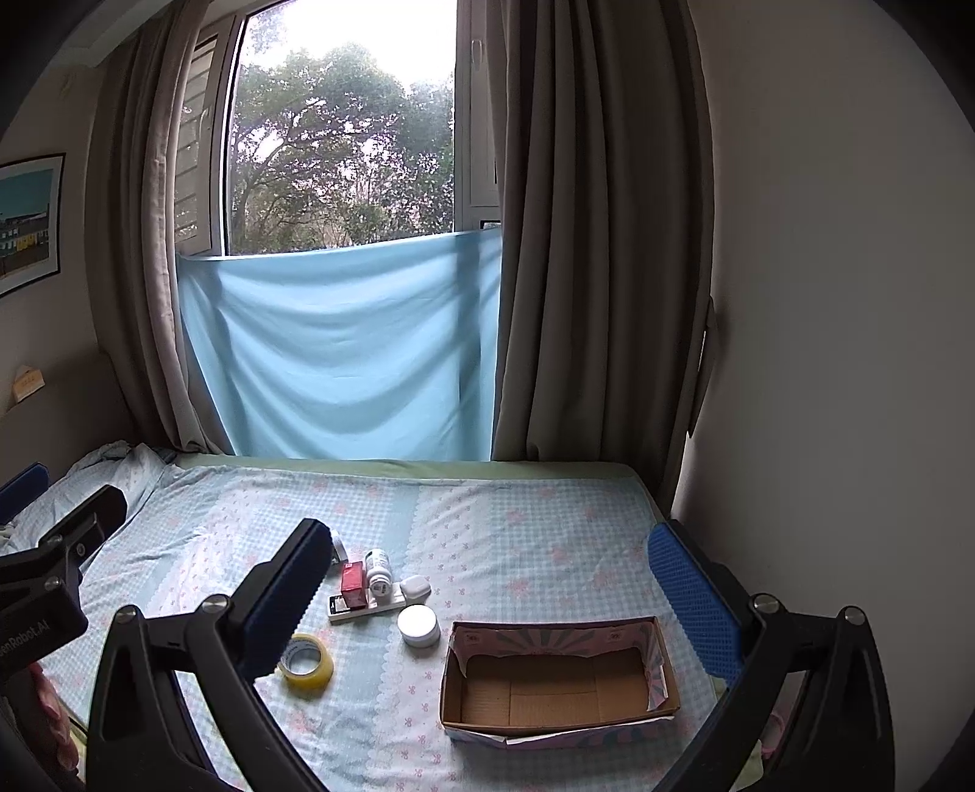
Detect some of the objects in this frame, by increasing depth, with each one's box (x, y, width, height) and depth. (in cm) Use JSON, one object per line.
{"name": "open cardboard box", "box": [440, 617, 240, 132], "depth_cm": 48.3}
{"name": "yellow tape roll", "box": [278, 634, 56, 57], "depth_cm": 49.5}
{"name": "white round container", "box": [397, 604, 44, 44], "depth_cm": 56.1}
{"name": "white power strip", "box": [328, 582, 88, 41], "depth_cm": 59.3}
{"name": "small red box", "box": [341, 561, 26, 48], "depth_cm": 59.5}
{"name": "white pill bottle", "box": [364, 548, 30, 51], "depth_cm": 62.2}
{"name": "grey curtain", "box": [486, 0, 227, 512], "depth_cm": 66.4}
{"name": "blue fabric sheet", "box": [179, 230, 322, 231], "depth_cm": 115.0}

